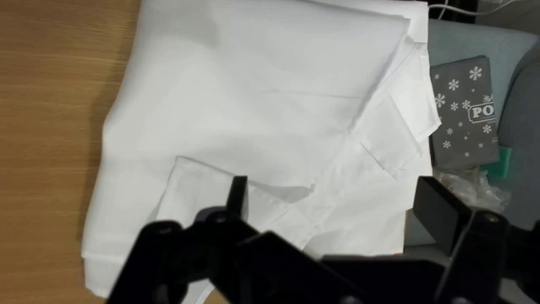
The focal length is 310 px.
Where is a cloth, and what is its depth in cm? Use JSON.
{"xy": [236, 106], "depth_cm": 36.4}
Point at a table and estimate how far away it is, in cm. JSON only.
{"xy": [47, 148], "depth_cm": 35.8}
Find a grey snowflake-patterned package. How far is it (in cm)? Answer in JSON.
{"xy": [464, 118], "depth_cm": 81.6}
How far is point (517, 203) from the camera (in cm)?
81.4
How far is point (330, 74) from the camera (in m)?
0.37
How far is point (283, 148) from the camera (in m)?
0.39
